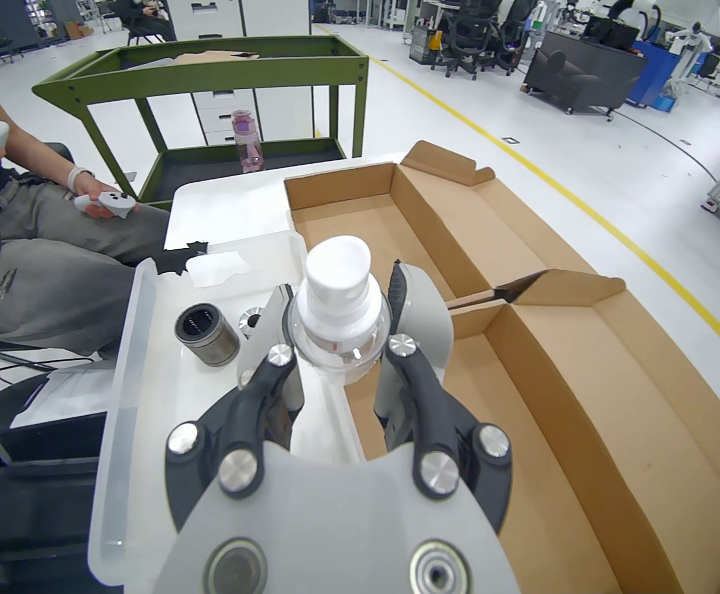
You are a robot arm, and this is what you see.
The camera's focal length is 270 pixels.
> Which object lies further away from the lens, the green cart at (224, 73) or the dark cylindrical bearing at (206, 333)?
The green cart.
